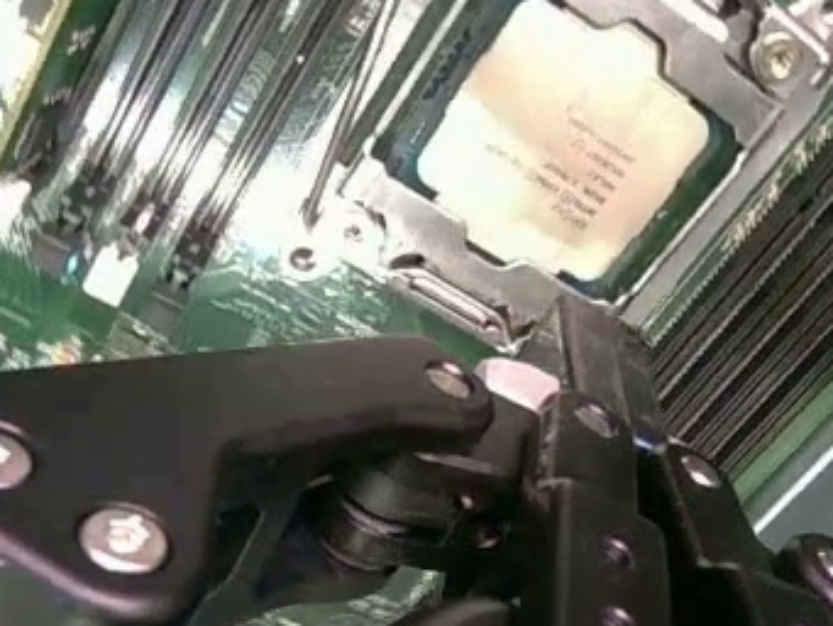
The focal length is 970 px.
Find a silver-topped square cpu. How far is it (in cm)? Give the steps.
Position in the image: (555, 133)
Opposite edges: (487, 250), (645, 35)
Size in pixels = √((645 - 487)² + (250 - 35)²) = 267 px
True size ≈ 4.8 cm
Distance = focal length · true size / size in pixels = 970 · 4.8 / 267 = 17.4 cm
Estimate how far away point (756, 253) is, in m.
0.20
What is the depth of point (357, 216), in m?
0.18
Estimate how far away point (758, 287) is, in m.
0.20
